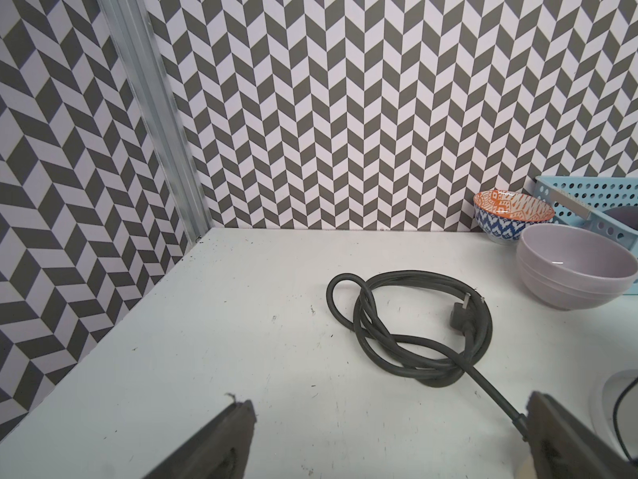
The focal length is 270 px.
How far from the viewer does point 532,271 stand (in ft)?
0.887

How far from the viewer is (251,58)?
40.5 cm

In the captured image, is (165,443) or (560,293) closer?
(165,443)

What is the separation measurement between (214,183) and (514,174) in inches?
20.51

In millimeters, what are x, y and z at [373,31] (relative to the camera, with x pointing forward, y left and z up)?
(370, -78, 268)

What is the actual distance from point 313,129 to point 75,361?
0.399m

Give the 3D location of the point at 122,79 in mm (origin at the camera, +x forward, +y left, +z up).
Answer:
(385, 245, 190)

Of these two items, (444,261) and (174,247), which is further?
(174,247)

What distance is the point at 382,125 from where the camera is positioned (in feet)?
1.389

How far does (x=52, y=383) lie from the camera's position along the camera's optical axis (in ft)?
0.961

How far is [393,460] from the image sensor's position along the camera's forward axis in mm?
174

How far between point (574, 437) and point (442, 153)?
435mm

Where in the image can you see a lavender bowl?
(577,270)

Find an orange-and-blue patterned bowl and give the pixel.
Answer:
[513, 212]

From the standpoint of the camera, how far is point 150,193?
431 mm

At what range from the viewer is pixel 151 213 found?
43.4 centimetres

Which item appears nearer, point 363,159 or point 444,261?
point 444,261

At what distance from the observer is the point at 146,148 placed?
0.426m

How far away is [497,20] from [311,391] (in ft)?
1.588
